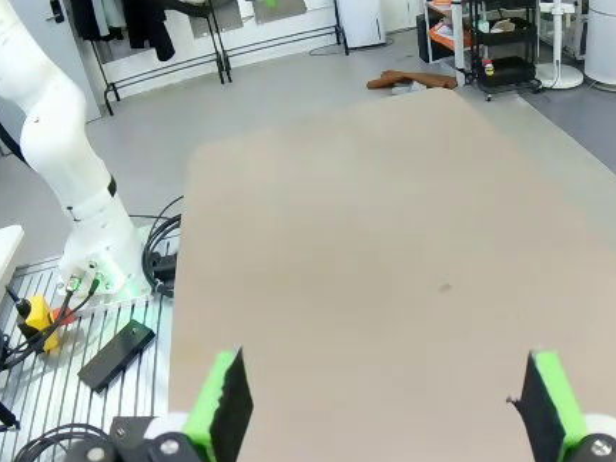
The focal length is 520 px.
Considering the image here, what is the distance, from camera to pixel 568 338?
1.656ft

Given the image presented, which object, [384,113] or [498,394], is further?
[384,113]

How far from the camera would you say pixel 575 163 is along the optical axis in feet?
7.29

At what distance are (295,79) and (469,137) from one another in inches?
120.64

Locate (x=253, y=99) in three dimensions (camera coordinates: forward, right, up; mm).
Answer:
(3601, -410, 954)

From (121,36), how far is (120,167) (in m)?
1.32

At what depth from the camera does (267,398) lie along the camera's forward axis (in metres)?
0.54

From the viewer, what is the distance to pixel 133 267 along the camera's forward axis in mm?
967

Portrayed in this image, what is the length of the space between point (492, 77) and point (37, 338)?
2.84m

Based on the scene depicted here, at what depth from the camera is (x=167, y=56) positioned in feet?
12.96

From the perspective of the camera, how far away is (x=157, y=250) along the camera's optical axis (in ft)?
3.28

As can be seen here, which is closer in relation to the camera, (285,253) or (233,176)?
(285,253)

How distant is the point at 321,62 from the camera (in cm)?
399.5

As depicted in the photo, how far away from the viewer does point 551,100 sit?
2.77 metres

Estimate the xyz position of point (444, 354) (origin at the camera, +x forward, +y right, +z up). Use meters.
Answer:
(0.532, 0.147, -0.136)

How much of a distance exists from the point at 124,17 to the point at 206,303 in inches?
145.22

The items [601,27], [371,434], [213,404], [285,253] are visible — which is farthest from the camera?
[601,27]

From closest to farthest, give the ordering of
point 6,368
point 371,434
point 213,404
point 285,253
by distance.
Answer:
point 213,404 → point 371,434 → point 285,253 → point 6,368

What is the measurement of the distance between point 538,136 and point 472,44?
0.81 metres

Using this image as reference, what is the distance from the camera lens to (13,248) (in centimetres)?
107.4

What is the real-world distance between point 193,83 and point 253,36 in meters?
0.65

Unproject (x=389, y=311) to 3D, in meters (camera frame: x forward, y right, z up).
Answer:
(0.597, 0.097, -0.097)

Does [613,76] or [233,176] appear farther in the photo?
[613,76]
